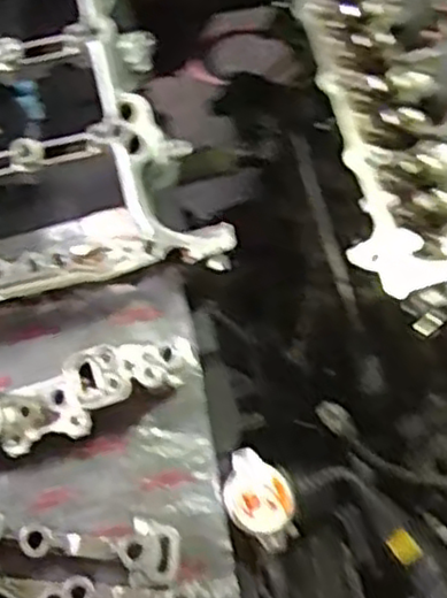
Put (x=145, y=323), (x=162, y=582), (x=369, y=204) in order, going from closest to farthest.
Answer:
(x=162, y=582), (x=145, y=323), (x=369, y=204)

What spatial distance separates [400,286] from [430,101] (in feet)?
0.58

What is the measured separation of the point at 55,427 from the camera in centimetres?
50.5

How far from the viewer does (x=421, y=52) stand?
2.488ft

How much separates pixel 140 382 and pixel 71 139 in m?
0.17

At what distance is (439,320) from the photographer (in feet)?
2.20

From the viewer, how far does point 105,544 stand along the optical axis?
48.7 cm

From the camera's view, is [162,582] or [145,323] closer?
[162,582]

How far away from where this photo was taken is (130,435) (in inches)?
20.64

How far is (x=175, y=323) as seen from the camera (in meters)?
0.54

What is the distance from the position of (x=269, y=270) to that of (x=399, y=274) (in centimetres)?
49.8

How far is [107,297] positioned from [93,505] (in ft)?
0.46

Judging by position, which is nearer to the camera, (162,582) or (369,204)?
(162,582)

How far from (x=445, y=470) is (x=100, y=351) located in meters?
0.31

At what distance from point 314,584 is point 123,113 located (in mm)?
344

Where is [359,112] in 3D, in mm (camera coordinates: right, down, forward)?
(119, -166, 712)

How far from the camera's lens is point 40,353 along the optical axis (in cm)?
55.4

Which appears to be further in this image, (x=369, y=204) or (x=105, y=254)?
(x=369, y=204)

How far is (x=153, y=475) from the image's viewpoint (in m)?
0.52

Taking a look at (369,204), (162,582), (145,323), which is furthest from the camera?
(369,204)

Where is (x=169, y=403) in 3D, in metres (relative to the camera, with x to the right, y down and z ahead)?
(-0.036, 0.068, 0.525)

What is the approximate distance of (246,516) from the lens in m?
0.51

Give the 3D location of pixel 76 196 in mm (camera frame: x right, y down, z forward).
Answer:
(-111, -77, 587)
